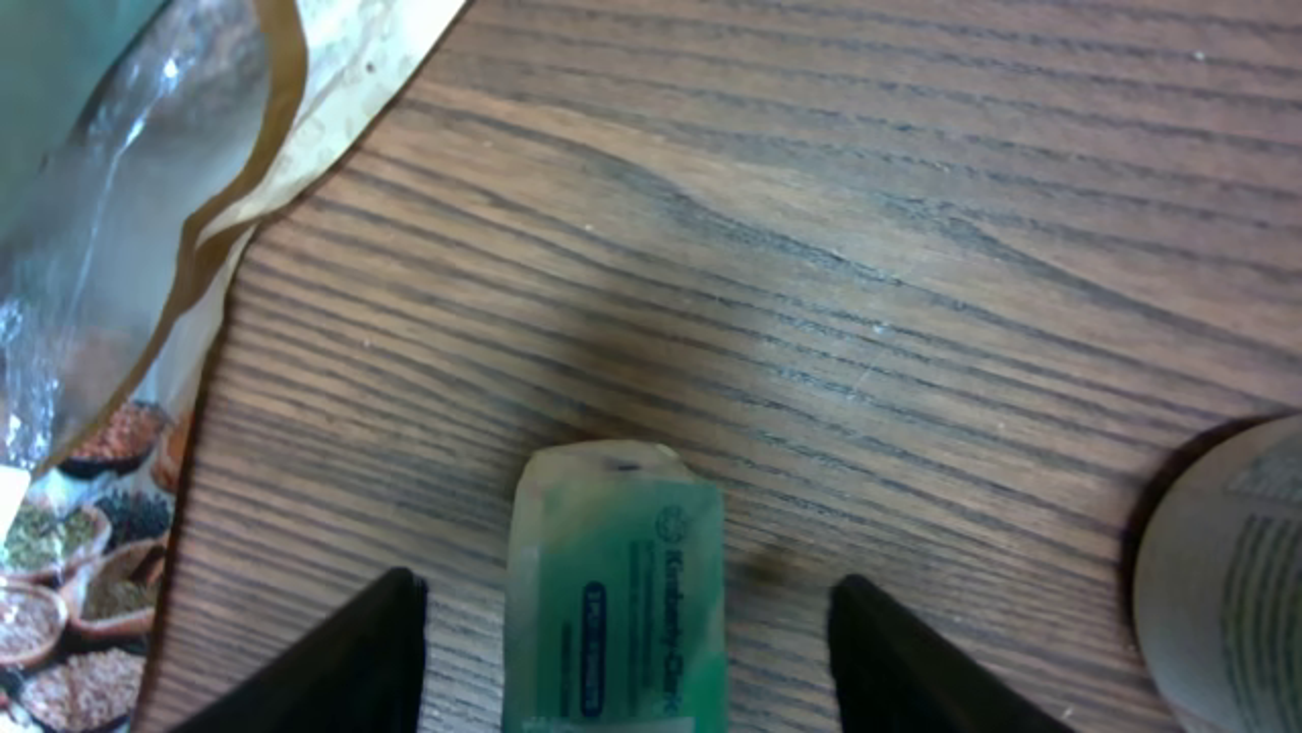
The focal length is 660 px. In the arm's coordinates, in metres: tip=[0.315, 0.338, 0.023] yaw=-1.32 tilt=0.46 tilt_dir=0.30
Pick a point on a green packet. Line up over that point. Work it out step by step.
Green packet: pixel (617, 658)
Where the gripper would land: (643, 605)
Gap right in the image ≈ -0.002 m
Gap up in the image ≈ 0.001 m
Image right, in the arm's axes = (cos(yaw), sin(yaw)) = (cos(-1.32), sin(-1.32)) = (0.248, -0.969)
Image up, in the arm's axes = (-sin(yaw), cos(yaw)) = (0.969, 0.248)
Move = gap right · image right + gap up · image up = -0.002 · (0.248, -0.969) + 0.001 · (0.969, 0.248) = (0.000, 0.002) m
New position = tip + move = (0.315, 0.338) + (0.000, 0.002) = (0.315, 0.340) m
Distance to move = √(0.000² + 0.002²) = 0.002 m
Already lined up (within 0.02 m)? 0.002 < 0.02, so yes
